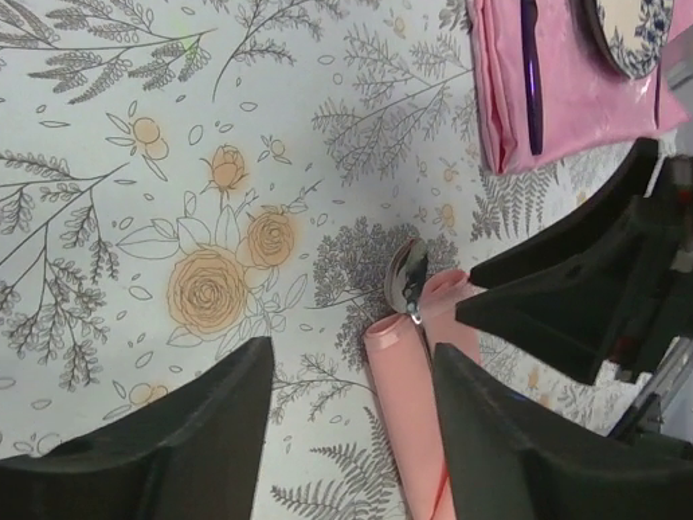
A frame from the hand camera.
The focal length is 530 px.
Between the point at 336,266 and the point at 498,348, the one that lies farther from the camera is the point at 498,348.
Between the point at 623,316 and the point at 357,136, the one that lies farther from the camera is the point at 357,136.
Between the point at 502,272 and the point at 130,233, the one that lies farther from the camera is the point at 502,272.
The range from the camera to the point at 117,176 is 20.8cm.
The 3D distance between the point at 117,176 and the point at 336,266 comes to 12.1cm.
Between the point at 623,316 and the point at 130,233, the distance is 21.2cm.
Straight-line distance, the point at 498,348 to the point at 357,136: 21.2cm.
